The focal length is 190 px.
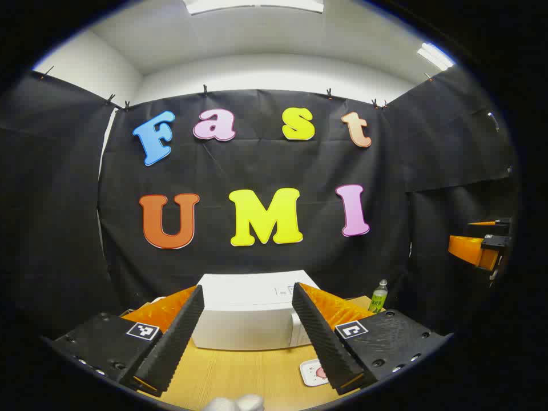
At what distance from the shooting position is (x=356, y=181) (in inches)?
34.30

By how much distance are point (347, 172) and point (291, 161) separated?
30.1cm

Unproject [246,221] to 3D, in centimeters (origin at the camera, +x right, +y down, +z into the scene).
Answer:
(-12.0, 8.1, 78.6)

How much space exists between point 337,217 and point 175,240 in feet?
2.475

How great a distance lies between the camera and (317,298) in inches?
4.47

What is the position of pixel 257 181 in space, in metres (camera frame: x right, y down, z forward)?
(-0.074, -0.121, 0.811)

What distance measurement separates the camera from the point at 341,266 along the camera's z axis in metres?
0.825

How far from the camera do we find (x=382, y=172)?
879 millimetres

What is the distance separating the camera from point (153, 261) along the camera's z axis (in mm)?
651

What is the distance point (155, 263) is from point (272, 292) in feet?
1.837

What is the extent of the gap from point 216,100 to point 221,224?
2.441ft

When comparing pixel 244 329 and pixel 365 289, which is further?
pixel 365 289

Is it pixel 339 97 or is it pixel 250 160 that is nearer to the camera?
pixel 250 160

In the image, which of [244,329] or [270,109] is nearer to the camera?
[244,329]

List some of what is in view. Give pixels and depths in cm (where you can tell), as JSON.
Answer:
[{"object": "white microwave oven", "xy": [247, 314], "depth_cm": 36.0}, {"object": "plate", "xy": [313, 372]}, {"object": "bottle", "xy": [378, 295], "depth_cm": 49.5}]

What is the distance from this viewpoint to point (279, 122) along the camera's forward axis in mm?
845

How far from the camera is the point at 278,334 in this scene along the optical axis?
14.66 inches

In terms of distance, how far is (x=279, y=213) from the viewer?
81.6 cm
